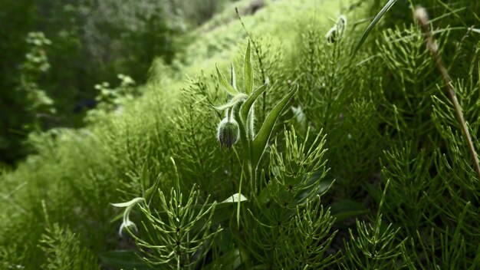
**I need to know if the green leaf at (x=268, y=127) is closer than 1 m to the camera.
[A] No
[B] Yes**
B

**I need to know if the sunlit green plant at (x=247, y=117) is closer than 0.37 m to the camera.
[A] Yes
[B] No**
B

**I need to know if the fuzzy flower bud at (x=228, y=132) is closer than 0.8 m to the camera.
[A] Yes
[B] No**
A

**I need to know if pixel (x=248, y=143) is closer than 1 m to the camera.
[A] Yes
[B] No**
A

